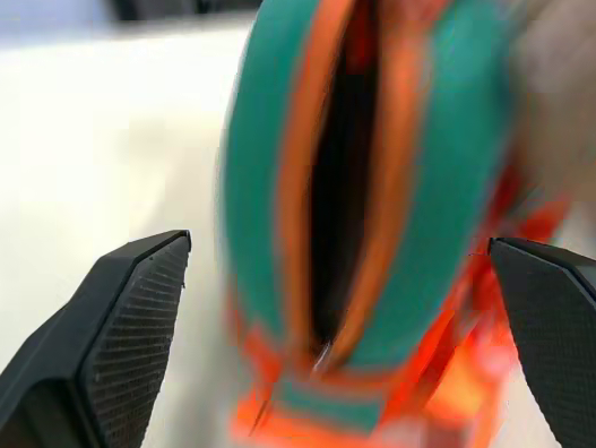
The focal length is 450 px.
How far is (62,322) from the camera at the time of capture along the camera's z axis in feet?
0.21

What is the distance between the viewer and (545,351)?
79mm

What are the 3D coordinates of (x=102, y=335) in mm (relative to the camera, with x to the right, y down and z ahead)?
(-27, 16, 62)

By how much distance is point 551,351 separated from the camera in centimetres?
7.7

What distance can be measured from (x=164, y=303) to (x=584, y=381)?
7.3cm

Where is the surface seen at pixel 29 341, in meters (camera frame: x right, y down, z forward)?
(-0.038, 0.017, 0.063)

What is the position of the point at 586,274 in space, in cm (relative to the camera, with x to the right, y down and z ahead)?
(4.7, 0.8, 7.1)

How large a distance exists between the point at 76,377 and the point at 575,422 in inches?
2.92

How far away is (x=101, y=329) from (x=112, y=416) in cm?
1.3

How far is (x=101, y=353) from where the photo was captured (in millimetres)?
61

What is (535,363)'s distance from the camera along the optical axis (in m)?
0.08

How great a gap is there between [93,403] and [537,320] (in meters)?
0.07

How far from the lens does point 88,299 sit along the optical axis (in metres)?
0.07

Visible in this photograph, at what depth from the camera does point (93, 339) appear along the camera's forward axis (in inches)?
2.43

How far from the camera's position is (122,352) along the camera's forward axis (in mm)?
68

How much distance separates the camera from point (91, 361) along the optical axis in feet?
0.19
